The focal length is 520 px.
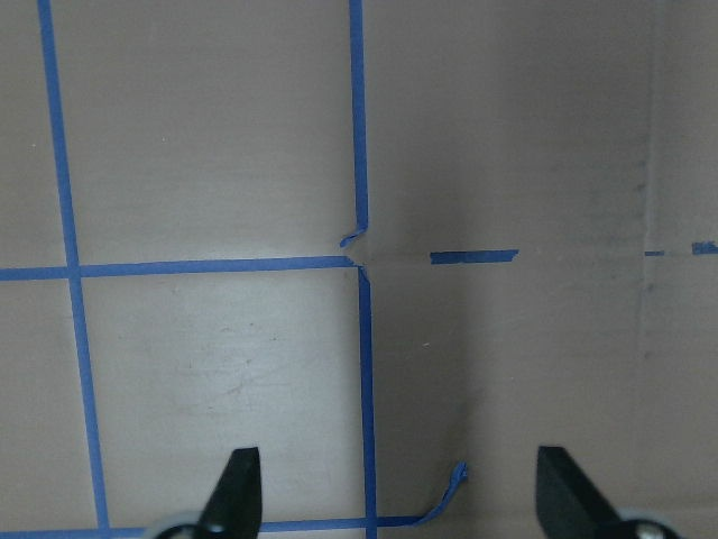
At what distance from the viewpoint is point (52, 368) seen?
0.444 meters

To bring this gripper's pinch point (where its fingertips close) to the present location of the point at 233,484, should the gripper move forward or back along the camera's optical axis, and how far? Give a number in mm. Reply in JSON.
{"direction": "back", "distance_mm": 37}

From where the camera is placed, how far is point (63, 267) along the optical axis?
0.431 metres

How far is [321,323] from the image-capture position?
17.49 inches

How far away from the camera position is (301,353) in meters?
0.448

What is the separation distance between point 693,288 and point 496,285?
17.3 centimetres

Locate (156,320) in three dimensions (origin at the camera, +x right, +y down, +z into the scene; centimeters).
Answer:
(-17.6, 4.4, 44.0)

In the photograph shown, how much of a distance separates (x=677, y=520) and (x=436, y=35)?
487 millimetres

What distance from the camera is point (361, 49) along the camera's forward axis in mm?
411

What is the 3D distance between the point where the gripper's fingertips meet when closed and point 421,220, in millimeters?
292

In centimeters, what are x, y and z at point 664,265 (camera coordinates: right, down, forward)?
(25.8, -0.3, 44.4)

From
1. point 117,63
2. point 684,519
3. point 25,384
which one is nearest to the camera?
point 117,63

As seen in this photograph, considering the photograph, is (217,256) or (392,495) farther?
(392,495)

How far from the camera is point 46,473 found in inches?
18.06

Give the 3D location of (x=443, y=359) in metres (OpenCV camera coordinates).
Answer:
(0.070, 0.079, 0.452)

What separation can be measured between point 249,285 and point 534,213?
247mm

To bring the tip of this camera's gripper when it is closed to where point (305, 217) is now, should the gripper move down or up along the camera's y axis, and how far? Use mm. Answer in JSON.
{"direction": "up", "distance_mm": 101}

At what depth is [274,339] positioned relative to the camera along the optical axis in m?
0.445

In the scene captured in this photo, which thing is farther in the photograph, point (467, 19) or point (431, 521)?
point (431, 521)

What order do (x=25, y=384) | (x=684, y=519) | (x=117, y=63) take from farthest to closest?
(x=684, y=519)
(x=25, y=384)
(x=117, y=63)

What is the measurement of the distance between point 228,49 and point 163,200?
0.429 feet

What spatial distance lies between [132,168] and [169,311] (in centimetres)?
12.1

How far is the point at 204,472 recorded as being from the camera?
46.2cm

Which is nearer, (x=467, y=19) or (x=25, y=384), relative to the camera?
(x=467, y=19)

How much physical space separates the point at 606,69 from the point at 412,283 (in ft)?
0.767

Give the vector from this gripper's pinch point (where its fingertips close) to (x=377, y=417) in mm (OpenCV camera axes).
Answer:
(0, 72, 298)

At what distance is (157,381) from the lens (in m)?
0.448
